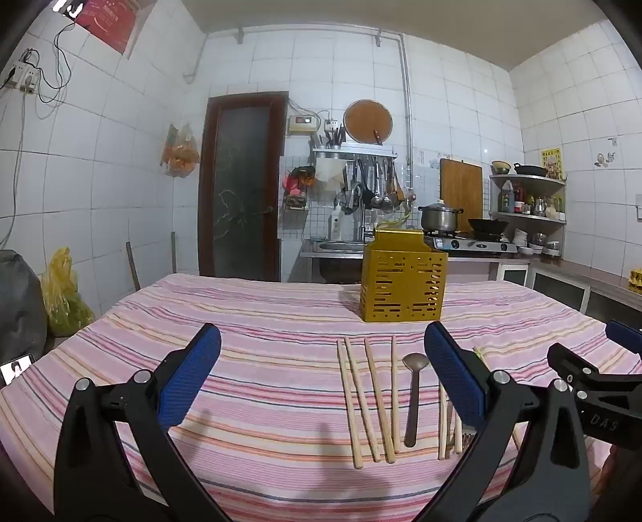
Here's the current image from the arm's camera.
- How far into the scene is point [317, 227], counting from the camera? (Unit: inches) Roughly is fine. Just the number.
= 68
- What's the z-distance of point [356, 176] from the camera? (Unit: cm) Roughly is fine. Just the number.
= 164
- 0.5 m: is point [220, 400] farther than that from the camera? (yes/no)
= no
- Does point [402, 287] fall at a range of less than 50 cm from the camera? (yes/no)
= yes
